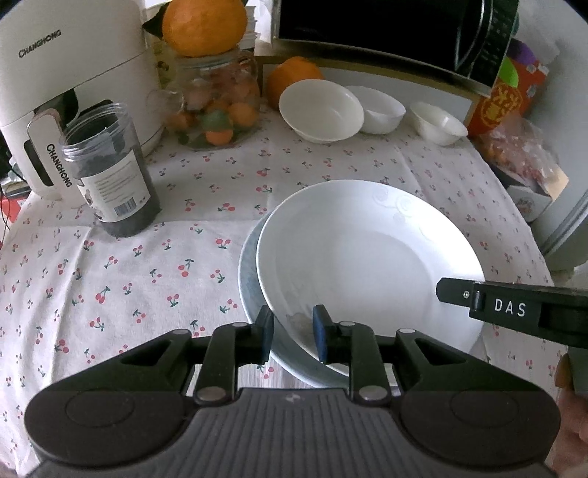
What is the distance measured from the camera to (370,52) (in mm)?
362

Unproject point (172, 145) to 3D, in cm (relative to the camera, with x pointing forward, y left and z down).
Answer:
(33.4, 16.4, -14.3)

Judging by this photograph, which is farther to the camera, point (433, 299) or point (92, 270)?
point (92, 270)

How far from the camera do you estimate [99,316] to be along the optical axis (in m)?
0.19

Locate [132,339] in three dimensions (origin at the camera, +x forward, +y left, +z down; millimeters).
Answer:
(185, 128, 74)

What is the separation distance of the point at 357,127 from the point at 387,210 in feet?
0.56

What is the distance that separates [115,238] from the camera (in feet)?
0.79

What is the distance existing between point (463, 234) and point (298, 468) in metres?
0.33

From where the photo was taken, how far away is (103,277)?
0.21 metres

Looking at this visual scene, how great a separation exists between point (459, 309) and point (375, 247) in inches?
3.37

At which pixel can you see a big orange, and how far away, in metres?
(204,26), 0.195 metres

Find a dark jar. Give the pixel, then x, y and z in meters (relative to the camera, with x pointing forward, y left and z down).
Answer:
(110, 172), at (0.184, 0.150, -0.063)

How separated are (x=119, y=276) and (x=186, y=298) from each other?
0.246 feet

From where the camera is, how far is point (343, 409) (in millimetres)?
53

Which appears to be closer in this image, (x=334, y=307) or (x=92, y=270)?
(x=334, y=307)

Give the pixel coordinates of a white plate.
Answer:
(367, 257)

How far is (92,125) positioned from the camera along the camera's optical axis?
0.618ft

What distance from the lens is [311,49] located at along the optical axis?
0.43 meters

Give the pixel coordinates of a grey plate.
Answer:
(254, 290)

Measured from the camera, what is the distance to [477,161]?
39.1 cm

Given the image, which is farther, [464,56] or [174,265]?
[464,56]

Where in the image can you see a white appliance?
[70, 81]

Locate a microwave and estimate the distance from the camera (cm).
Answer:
[397,29], 31.8 cm
